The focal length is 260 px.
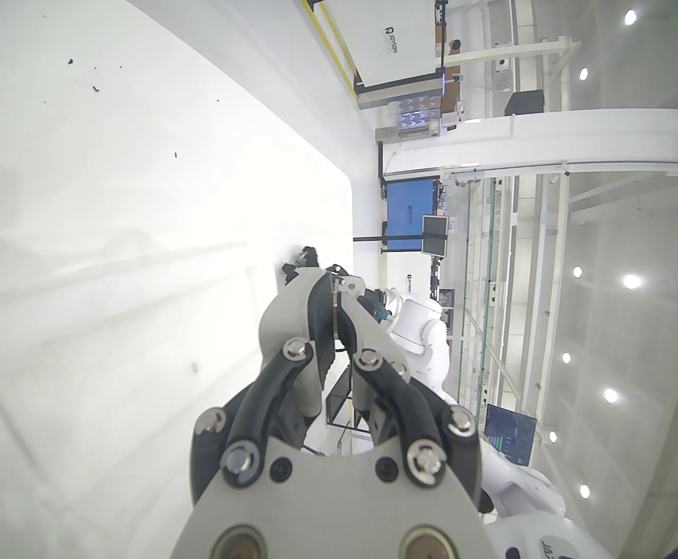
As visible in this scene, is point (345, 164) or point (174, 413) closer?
point (174, 413)

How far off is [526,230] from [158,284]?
23.174ft

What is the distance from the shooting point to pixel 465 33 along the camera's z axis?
4748mm

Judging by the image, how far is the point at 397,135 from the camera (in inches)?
160.57

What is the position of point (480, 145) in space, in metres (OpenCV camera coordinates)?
(2.242, -2.260, 3.782)

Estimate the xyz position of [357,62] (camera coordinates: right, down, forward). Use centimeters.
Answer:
(25.4, -259.9, 274.2)

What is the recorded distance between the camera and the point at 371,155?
160.41 inches

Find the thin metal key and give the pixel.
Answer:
[335,309]

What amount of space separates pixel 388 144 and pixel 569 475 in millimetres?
7214

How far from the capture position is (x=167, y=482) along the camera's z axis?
234 mm

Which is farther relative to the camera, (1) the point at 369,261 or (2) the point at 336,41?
(1) the point at 369,261

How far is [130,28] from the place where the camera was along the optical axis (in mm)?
185

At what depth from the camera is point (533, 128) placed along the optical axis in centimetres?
348.2

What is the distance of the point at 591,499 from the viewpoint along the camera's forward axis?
155.41 inches

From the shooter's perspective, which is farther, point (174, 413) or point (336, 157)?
point (336, 157)

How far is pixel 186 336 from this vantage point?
0.807 ft

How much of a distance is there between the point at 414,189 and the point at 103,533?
502.3cm

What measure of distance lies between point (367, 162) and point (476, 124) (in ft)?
5.88
